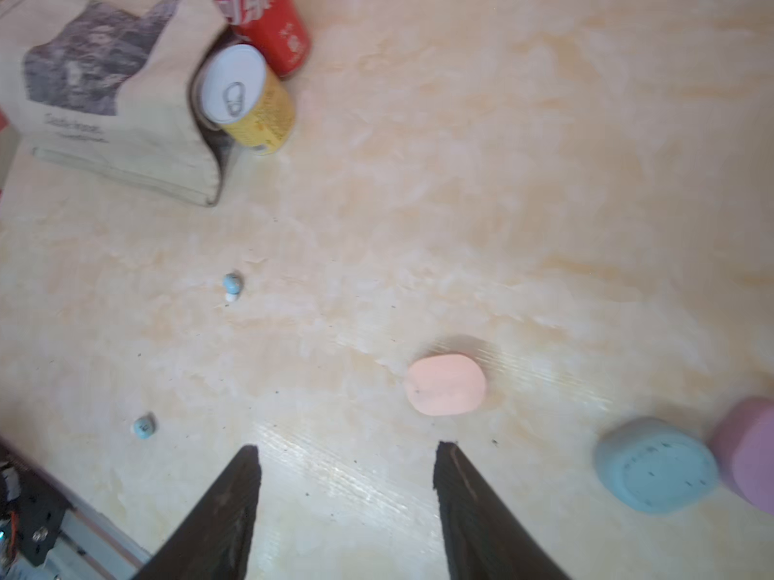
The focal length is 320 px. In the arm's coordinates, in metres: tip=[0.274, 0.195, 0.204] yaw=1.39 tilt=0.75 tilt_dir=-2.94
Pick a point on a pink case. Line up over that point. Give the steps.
Pink case: at (444, 385)
Going straight down, the gripper lands at: (419, 396)
Offset right in the picture ≈ 0.021 m
Offset up in the picture ≈ 0.009 m
Picture right, in the arm's axes = (cos(yaw), sin(yaw)) = (cos(1.39), sin(1.39)) = (0.180, 0.984)
Picture up, in the arm's axes = (-sin(yaw), cos(yaw)) = (-0.984, 0.180)
Move = offset right * picture right + offset up * picture up = 0.021 * (0.180, 0.984) + 0.009 * (-0.984, 0.180) = (-0.005, 0.022) m
Goal = tip + move = (0.274, 0.195) + (-0.005, 0.022) = (0.269, 0.217) m
Length of the move = sqrt((-0.005)^2 + 0.022^2) = 0.023 m
Already lined up (within 0.02 m)? 0.023 >= 0.02, so no
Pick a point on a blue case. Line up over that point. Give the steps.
Blue case: at (657, 465)
Going straight down, the gripper lands at: (419, 396)
Offset right in the picture ≈ 0.146 m
Offset up in the picture ≈ -0.031 m
Picture right, in the arm's axes = (cos(yaw), sin(yaw)) = (cos(1.39), sin(1.39)) = (0.180, 0.984)
Picture up, in the arm's axes = (-sin(yaw), cos(yaw)) = (-0.984, 0.180)
Move = offset right * picture right + offset up * picture up = 0.146 * (0.180, 0.984) + (-0.031) * (-0.984, 0.180) = (0.057, 0.138) m
Goal = tip + move = (0.274, 0.195) + (0.057, 0.138) = (0.331, 0.333) m
Length of the move = sqrt(0.057^2 + 0.138^2) = 0.149 m
Already lined up (within 0.02 m)? 0.149 >= 0.02, so no
